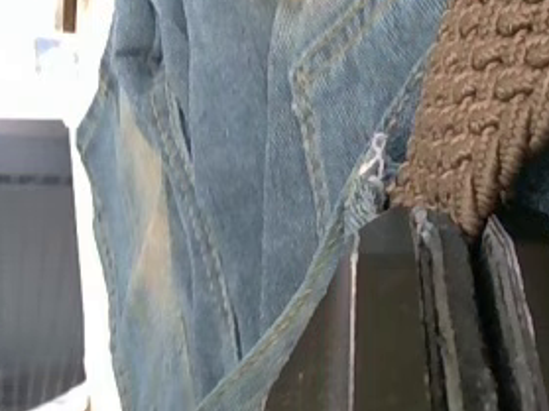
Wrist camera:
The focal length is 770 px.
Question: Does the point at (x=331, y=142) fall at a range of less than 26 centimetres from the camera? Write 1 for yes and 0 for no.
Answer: 1

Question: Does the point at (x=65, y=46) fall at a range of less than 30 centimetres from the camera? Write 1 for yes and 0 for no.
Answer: 0

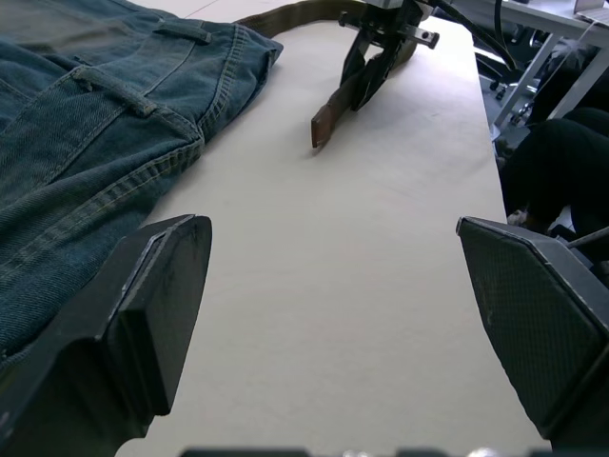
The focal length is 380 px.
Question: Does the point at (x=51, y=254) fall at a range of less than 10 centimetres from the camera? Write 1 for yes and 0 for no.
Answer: 0

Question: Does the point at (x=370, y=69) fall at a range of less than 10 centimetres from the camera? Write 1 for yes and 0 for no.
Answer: 0

